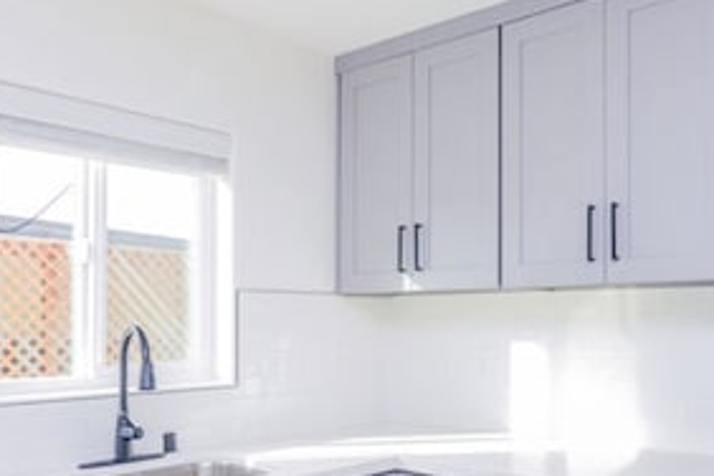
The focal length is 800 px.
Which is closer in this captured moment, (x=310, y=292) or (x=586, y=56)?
(x=586, y=56)

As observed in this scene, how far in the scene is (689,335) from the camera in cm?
239

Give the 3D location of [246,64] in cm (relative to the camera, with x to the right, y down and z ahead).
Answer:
(-38, -60, 290)

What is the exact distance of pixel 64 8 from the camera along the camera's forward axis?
2.42 metres

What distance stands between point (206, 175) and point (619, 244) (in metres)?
1.40

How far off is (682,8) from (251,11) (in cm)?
138

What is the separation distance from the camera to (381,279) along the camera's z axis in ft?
9.67

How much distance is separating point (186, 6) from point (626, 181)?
4.99ft

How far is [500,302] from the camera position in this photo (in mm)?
2905

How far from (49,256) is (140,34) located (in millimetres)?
745

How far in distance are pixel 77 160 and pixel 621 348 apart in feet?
5.95

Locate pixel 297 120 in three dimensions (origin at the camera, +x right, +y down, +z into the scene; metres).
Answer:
(-0.21, -0.43, 3.06)

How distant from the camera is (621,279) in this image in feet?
7.36

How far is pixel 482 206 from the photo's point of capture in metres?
2.63

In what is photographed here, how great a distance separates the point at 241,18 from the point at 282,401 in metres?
1.35

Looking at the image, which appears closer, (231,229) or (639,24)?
(639,24)

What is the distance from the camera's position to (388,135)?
117 inches

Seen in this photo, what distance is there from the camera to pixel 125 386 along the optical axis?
2.39 m

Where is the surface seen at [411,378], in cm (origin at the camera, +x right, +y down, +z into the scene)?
(22, 57, 317)

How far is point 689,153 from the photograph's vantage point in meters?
2.14

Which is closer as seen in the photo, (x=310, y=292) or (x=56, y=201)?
(x=56, y=201)
